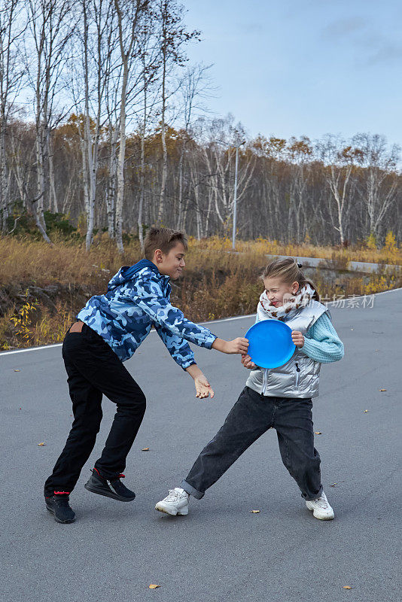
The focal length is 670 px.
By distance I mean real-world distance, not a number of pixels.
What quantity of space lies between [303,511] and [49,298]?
1139 cm

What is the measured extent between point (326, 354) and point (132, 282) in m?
1.14

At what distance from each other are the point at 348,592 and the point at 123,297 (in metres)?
1.86

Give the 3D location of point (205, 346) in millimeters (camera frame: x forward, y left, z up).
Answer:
(3625, -27, -248)

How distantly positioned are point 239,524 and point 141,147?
31.9 metres

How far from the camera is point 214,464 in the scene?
3783mm

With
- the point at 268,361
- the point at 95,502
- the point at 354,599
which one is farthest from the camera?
the point at 95,502

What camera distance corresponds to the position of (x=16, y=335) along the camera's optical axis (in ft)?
38.1

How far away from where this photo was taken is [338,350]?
3604 millimetres

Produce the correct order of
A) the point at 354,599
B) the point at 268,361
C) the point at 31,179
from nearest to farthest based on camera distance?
the point at 354,599 < the point at 268,361 < the point at 31,179

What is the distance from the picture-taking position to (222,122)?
190 feet

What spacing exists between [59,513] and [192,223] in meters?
72.9

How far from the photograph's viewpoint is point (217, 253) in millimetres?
24438

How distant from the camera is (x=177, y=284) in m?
19.4

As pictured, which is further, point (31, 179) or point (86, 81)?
point (31, 179)

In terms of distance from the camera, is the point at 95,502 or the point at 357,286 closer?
the point at 95,502

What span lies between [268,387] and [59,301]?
11227mm

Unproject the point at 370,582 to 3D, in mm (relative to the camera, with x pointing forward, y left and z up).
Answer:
(3086, -786, -1305)

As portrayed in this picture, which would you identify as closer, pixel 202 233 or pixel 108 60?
pixel 108 60

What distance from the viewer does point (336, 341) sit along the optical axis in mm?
3629

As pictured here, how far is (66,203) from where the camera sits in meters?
57.3

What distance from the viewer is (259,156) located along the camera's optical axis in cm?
7556

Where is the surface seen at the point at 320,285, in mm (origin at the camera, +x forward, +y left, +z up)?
(22031, -3943, 510)
